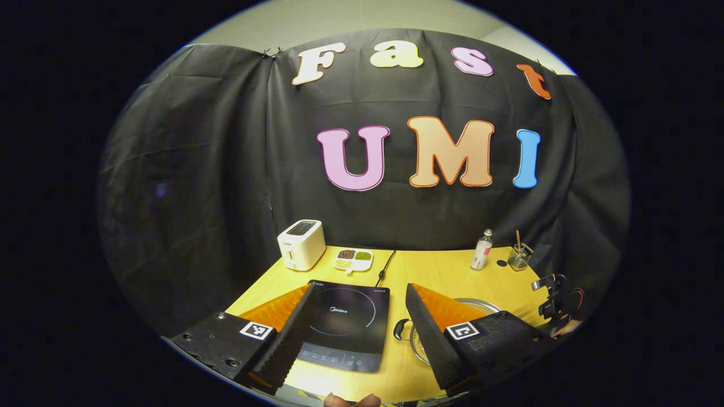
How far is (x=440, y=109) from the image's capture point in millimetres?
541

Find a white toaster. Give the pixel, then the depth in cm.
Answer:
(302, 244), 60.9 cm

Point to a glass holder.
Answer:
(519, 257)

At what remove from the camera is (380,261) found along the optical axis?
2.356 feet

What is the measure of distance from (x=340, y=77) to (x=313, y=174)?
20.20 inches

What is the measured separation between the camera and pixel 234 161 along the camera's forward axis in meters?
0.631

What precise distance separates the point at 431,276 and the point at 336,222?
1.564ft

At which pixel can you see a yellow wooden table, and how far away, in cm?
[447,271], 60.4 cm

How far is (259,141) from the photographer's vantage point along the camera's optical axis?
0.734 meters

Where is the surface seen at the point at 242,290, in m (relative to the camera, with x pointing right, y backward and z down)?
(-0.583, -0.653, 0.469)

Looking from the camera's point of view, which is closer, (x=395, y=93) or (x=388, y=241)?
(x=395, y=93)

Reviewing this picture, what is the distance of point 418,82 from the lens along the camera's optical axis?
524 mm

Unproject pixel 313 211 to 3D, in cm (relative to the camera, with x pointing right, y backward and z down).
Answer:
(-21.9, -80.7, 2.4)

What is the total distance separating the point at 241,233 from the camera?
697 mm

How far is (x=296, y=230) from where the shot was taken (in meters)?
0.696

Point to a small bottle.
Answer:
(482, 250)

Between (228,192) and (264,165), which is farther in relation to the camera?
(264,165)

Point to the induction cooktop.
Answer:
(346,321)

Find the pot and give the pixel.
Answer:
(481, 307)

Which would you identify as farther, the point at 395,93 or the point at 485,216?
the point at 485,216

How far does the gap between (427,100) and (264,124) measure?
2.522 ft

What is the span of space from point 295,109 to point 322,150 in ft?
0.904

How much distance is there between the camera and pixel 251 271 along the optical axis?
0.736 meters
